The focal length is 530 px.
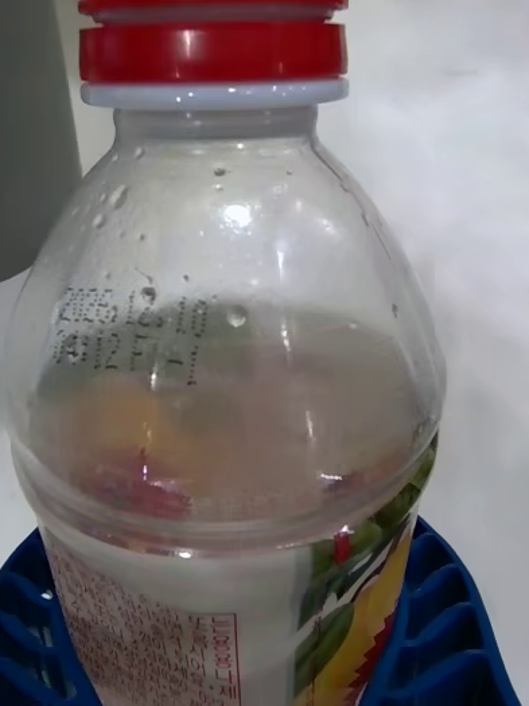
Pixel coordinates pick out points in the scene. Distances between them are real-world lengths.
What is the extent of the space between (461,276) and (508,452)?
121 millimetres

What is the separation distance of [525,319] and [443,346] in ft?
0.21

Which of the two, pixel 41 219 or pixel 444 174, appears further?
pixel 444 174

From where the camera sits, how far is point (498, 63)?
438 mm

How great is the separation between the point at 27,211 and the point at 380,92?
0.29m

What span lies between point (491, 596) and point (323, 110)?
34.7cm

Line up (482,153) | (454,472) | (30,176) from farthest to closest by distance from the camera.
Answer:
(482,153), (454,472), (30,176)

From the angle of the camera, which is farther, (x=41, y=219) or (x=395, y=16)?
(x=395, y=16)

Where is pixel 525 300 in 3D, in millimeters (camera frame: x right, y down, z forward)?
(181, -37, 373)

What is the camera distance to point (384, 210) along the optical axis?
0.38 metres

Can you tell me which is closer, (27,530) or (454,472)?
(27,530)

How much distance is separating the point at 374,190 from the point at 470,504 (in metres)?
0.22

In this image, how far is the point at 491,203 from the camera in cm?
39.5

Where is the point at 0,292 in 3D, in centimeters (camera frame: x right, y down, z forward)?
(-16.6, -3.8, 32.3)

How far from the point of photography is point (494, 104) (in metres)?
0.42

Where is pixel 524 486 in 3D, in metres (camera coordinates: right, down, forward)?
(0.159, 0.082, 0.334)

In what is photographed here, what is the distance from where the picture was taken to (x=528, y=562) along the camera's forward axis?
0.32m

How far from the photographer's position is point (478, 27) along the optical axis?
0.45m

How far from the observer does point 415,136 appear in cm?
40.4

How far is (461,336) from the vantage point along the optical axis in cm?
35.8

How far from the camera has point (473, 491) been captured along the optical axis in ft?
1.08

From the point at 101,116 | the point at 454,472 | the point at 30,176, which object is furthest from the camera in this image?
the point at 101,116

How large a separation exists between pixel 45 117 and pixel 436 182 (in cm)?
27.7
